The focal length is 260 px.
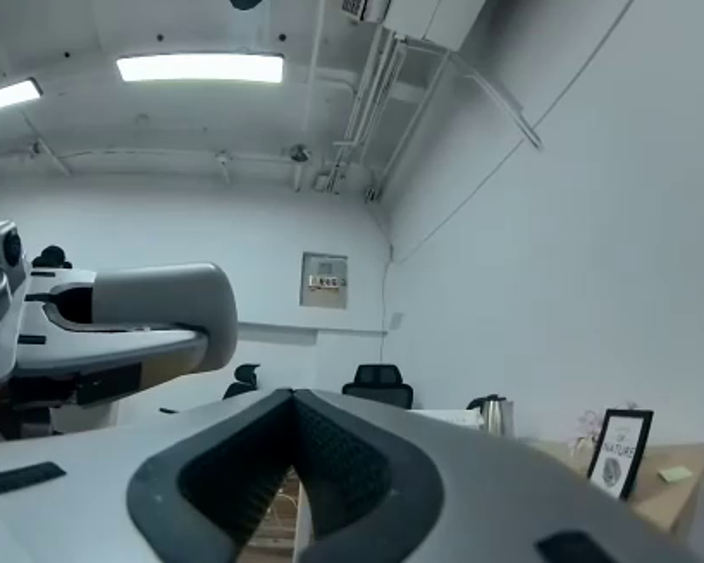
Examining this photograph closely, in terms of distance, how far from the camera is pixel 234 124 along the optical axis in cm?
206.1

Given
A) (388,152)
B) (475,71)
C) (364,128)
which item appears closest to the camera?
(475,71)

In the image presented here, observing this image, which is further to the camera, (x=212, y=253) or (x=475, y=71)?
(x=212, y=253)

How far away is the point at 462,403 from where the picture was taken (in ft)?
5.005

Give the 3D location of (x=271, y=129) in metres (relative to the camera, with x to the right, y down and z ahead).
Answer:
(-0.724, -1.467, 2.187)

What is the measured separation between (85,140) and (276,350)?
3182 mm

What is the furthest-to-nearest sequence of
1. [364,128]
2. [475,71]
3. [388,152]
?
[388,152]
[364,128]
[475,71]

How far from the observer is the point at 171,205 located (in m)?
2.225

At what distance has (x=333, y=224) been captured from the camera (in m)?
2.705

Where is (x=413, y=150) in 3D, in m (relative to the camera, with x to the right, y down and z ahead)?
(0.613, -1.197, 2.303)

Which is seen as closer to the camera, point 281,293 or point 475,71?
point 475,71

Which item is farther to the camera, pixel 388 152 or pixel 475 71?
pixel 388 152

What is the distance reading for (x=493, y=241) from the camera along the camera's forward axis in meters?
1.437

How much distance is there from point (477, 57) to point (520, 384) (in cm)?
192.0

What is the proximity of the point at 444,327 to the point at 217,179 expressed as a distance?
2613 mm

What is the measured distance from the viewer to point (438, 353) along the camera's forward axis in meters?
1.862

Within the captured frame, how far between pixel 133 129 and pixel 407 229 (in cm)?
297.6

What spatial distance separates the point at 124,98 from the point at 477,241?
315.4 centimetres

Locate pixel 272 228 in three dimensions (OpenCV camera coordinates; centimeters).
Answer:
(-78.2, -53.9, 249.0)

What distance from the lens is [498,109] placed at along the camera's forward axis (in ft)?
4.236

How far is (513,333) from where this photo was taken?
125.6cm

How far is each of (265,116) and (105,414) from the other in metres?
3.118

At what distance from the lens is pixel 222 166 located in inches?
85.18
